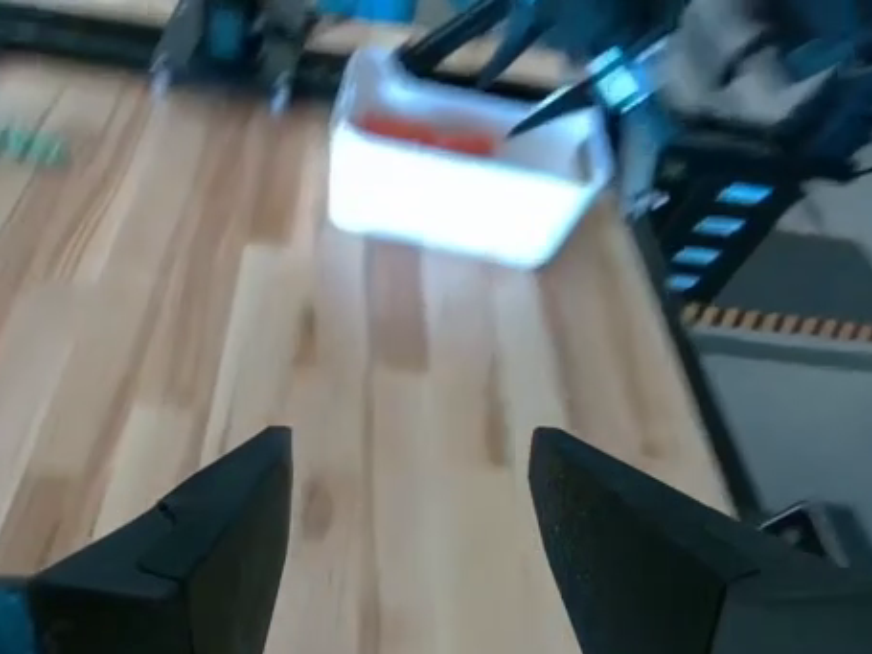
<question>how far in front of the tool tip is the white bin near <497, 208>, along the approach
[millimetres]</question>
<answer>Still 353 millimetres.</answer>
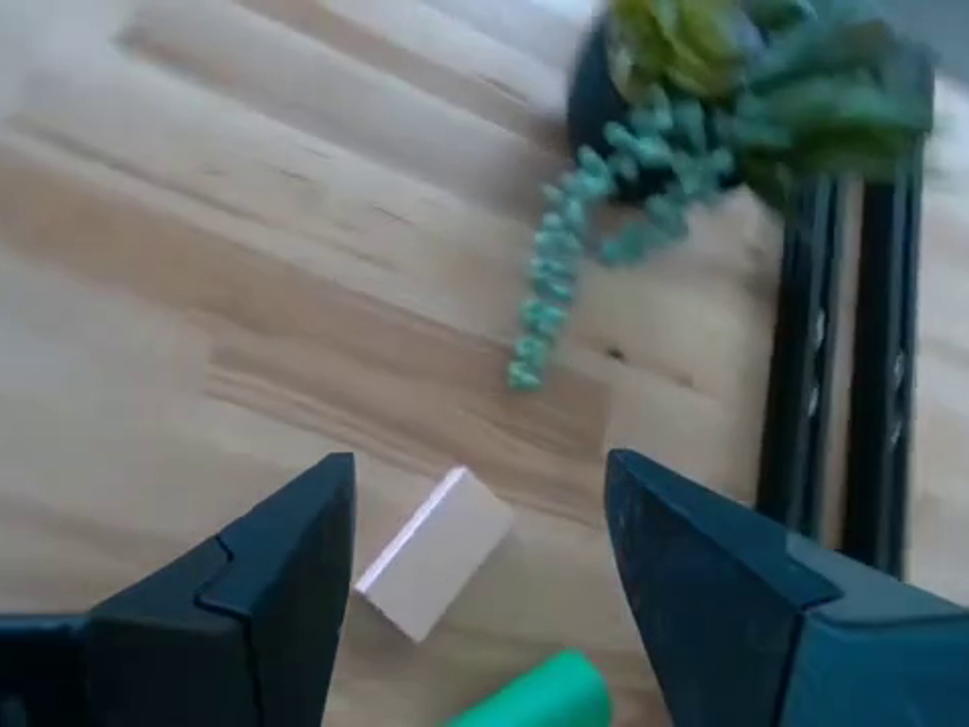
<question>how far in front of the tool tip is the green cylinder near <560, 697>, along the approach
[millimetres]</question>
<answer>Still 86 millimetres.</answer>
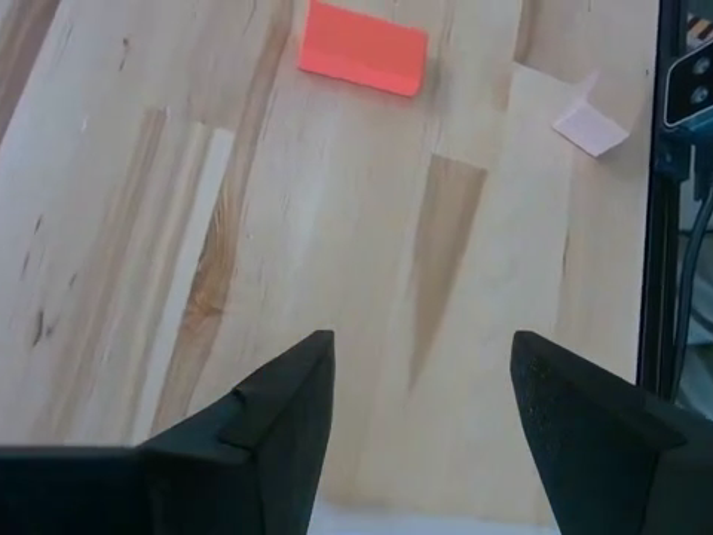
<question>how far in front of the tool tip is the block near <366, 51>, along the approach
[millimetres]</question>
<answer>Still 159 millimetres.</answer>
